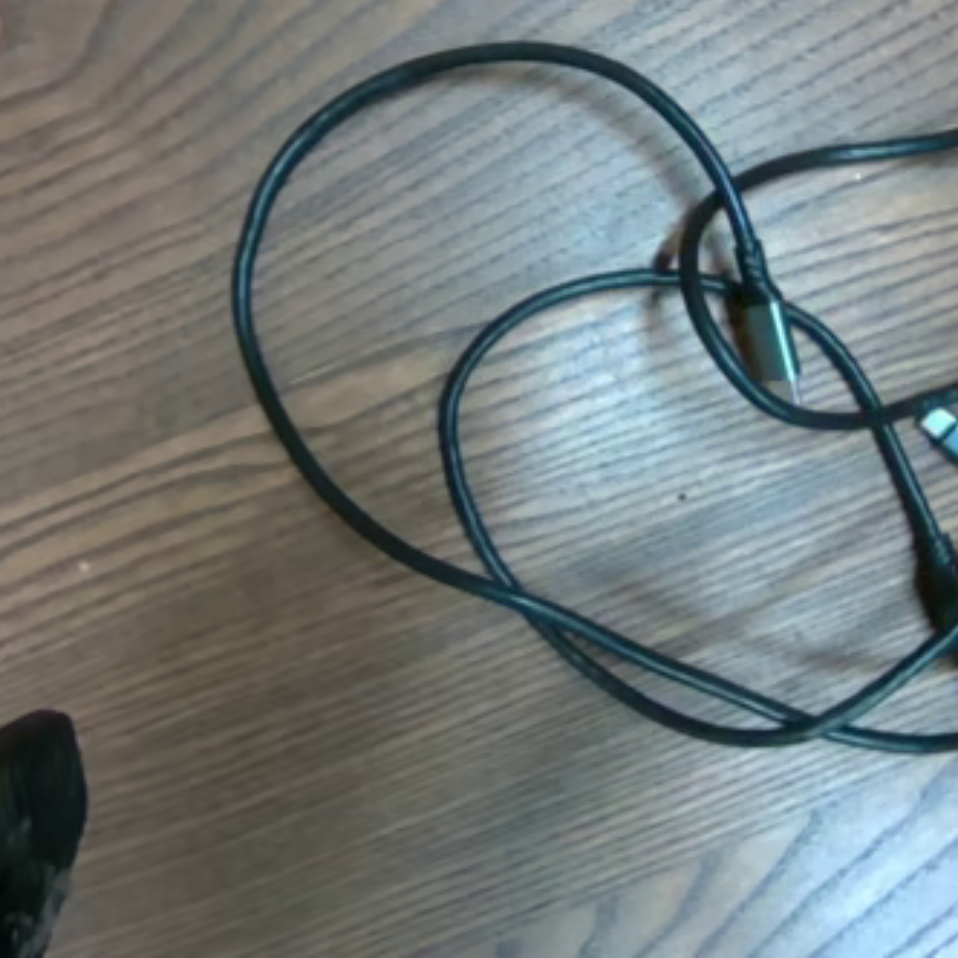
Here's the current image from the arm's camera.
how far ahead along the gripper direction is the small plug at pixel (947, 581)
13.7 centimetres.
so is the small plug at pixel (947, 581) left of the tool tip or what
No.
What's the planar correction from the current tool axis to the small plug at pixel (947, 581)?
Right 10.3 centimetres, then down 7.1 centimetres.
